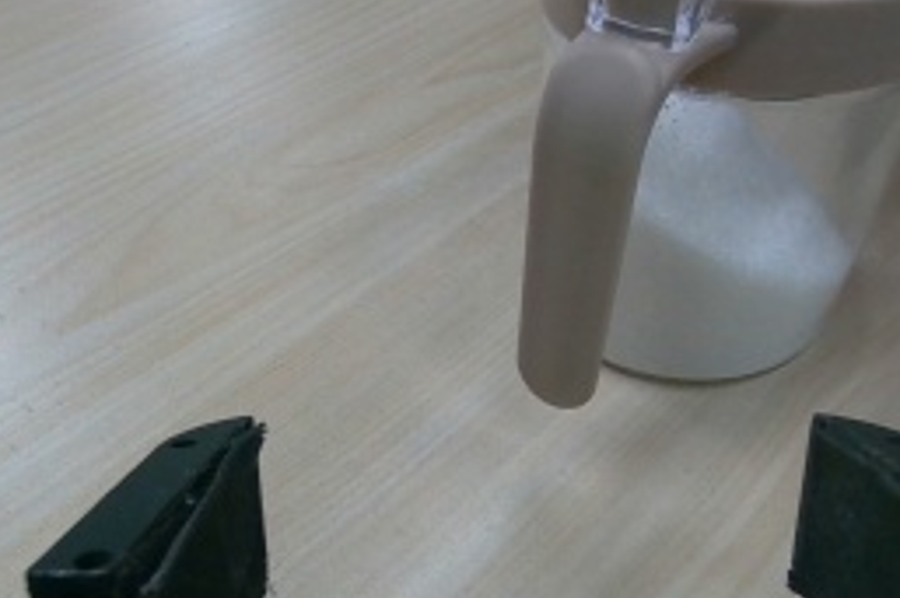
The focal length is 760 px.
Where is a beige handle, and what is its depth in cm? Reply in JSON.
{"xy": [614, 75], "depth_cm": 11.2}
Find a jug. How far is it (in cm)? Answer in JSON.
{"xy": [723, 131], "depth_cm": 13.8}
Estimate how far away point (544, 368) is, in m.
0.148
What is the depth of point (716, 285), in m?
0.166
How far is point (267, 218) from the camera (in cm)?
23.6
